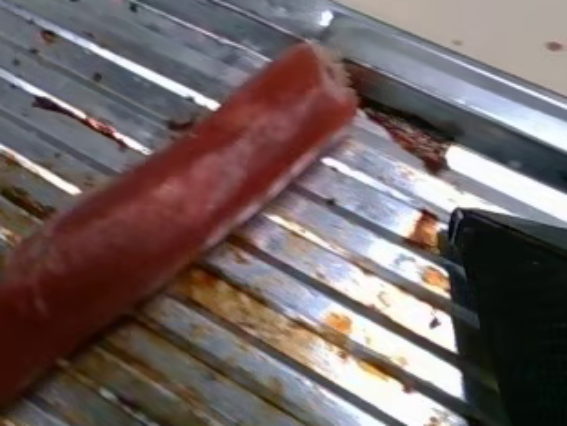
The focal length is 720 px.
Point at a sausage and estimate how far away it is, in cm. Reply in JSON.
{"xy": [137, 221], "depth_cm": 10.5}
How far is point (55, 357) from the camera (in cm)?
10.6
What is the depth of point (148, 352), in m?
0.11
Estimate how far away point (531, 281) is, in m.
0.08
